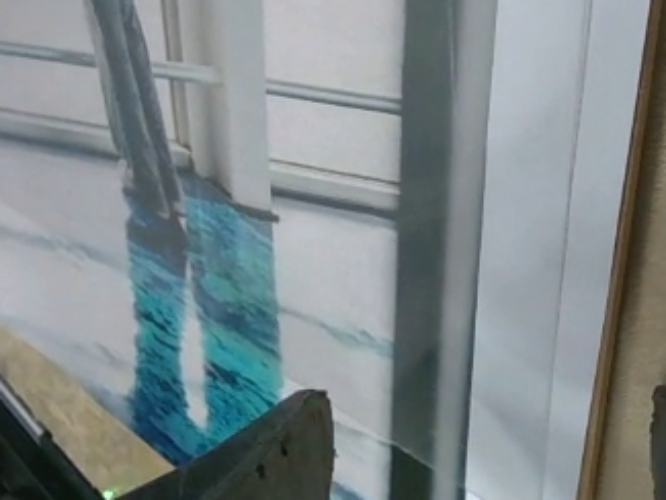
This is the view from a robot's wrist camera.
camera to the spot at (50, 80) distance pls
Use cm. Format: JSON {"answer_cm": 25.7}
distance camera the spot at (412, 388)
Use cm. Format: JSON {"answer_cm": 18.7}
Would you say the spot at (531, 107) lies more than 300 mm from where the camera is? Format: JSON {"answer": false}
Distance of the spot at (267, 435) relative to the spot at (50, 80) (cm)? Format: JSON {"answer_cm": 16.9}
